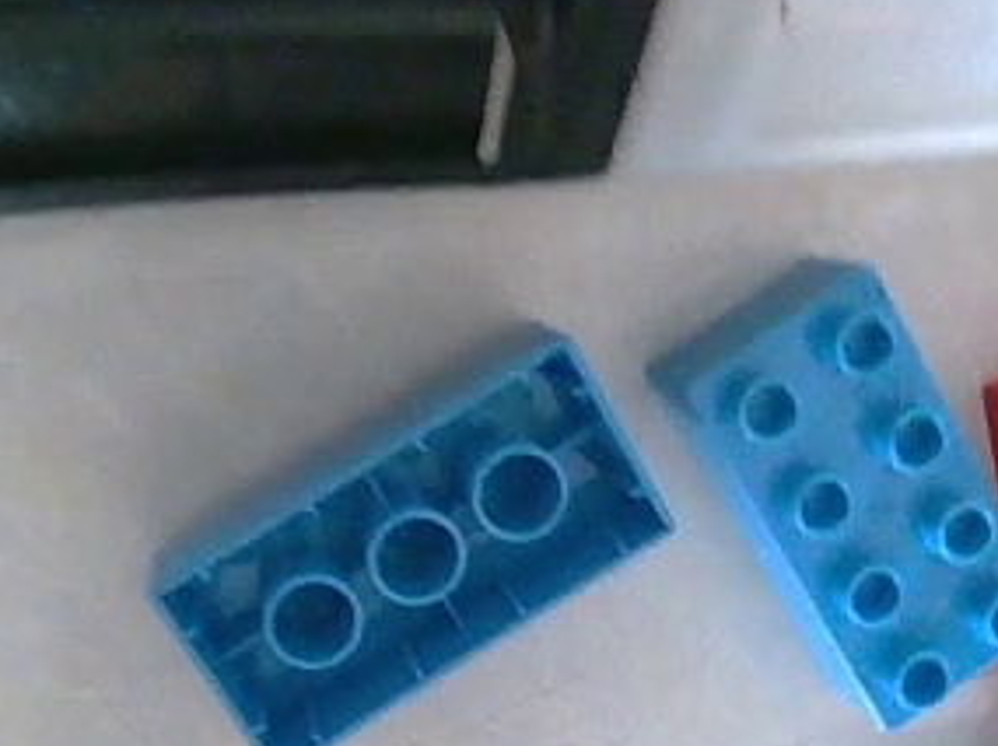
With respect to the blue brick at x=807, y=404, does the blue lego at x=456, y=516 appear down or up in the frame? down
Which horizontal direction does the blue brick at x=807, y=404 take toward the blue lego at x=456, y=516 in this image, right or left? left
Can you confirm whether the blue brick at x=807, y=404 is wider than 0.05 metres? no
